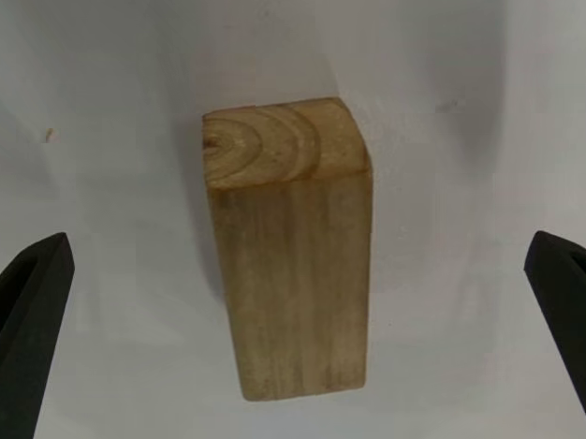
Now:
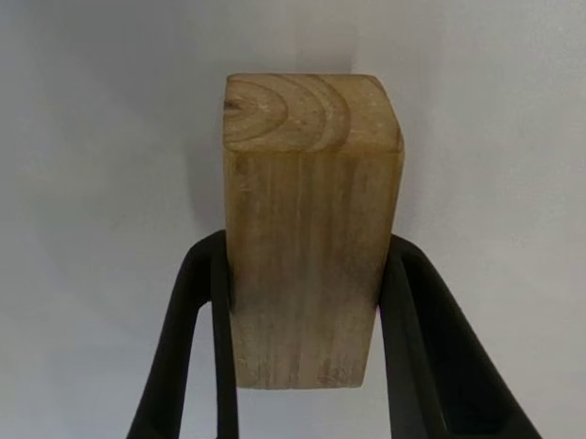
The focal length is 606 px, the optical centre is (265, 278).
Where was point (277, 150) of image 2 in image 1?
moved
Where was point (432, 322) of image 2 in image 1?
on the gripper
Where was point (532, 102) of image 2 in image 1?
out of view
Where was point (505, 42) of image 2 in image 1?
out of view
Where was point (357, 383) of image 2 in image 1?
on the gripper
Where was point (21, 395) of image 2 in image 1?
out of view
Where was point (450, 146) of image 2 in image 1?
out of view
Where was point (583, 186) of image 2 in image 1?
out of view
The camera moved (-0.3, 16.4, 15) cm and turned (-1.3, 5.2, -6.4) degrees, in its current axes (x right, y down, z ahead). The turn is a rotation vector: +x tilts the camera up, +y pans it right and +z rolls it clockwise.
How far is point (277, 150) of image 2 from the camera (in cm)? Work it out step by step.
In image 1: it moved, so can't triangulate
Depth by eye ≈ 9.3 cm
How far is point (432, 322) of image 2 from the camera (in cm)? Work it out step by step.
In image 1: it moves with the camera, so can't triangulate
Depth by eye ≈ 10.0 cm
